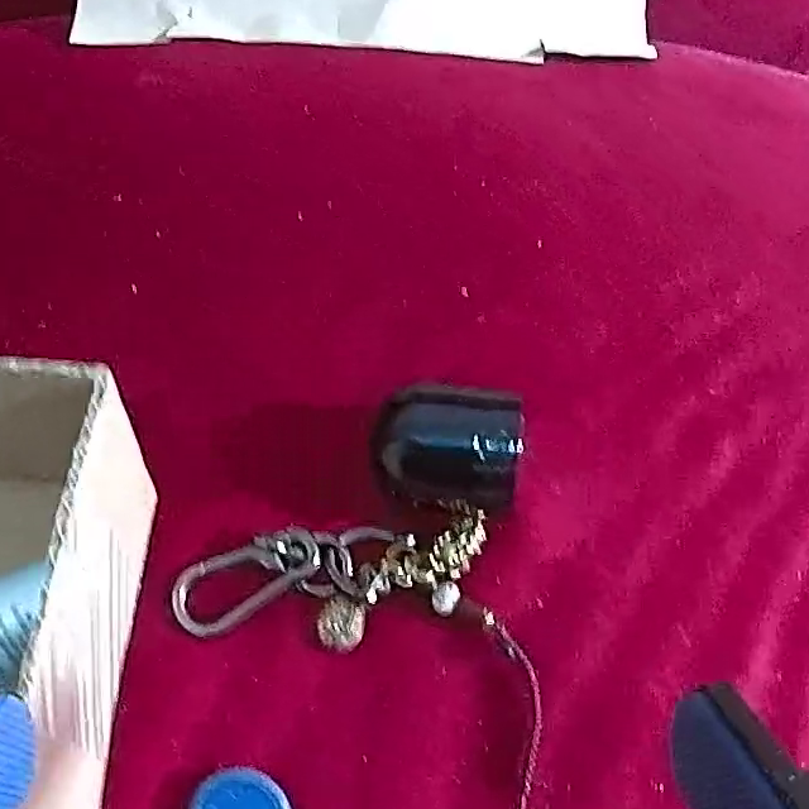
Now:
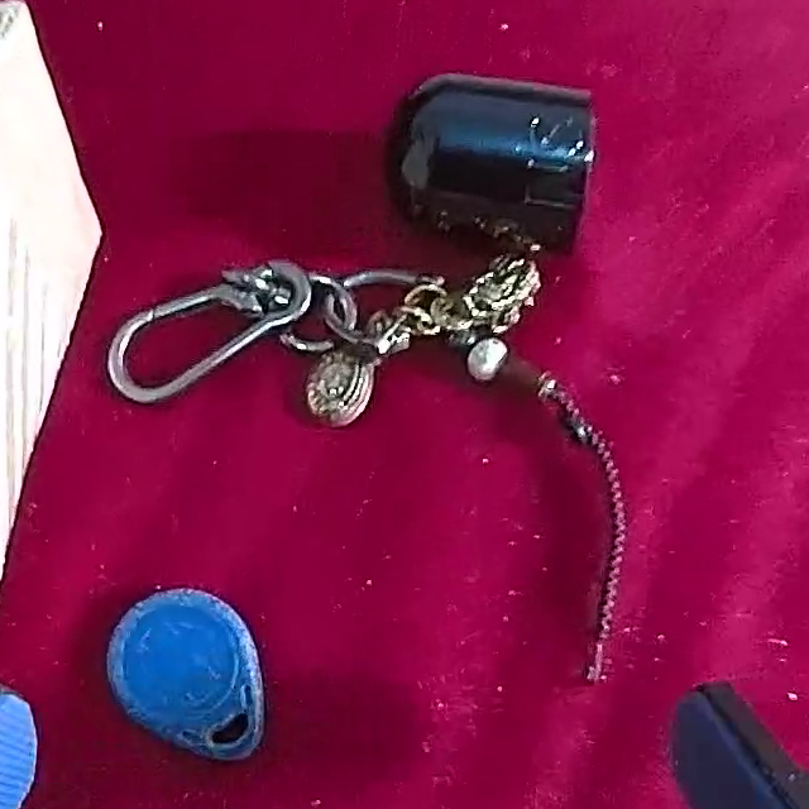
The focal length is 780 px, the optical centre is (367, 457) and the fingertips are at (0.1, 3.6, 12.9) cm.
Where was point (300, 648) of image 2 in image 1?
[322, 807]
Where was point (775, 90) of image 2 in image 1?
[696, 318]
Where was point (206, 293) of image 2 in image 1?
[241, 552]
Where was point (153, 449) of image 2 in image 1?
[210, 669]
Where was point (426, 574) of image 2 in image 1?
[406, 753]
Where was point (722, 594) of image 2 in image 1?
[613, 759]
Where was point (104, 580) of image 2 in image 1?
[181, 763]
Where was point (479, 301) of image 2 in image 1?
[440, 557]
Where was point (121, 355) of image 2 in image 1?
[182, 600]
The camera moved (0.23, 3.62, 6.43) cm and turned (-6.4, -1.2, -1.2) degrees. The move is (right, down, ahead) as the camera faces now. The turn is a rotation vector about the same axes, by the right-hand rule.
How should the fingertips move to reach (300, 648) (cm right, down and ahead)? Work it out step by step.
Match in image 1: (322, 807)
Lens distortion: too large to triangulate
Depth by eye ≈ 13.7 cm
Right of the camera = (x − centre x) × depth ÷ focal length = (300 − 367) × 13.7 ÷ 780 = -1.2 cm
Down from the camera = (y − centre y) × depth ÷ focal length = (648 − 457) × 13.7 ÷ 780 = 3.4 cm
Offset = (right, down, depth) − fingertips = (-1.2, 3.4, 13.7) − (0.1, 3.6, 12.9) = (-1.3, -0.2, 0.8) cm
Would the fingertips close on that exact spot? maybe
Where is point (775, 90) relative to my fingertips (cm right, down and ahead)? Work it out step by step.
Match in image 1: (696, 318)
Lens distortion: too large to triangulate
Depth by eye ≈ 19.6 cm
Right of the camera ≈ 12.5 cm
Down from the camera ≈ -11.3 cm
Offset = (right, down, depth) − fingertips = (12.5, -11.3, 19.6) − (0.1, 3.6, 12.9) = (12.4, -14.9, 6.7) cm
Would the fingertips close on that exact spot? no
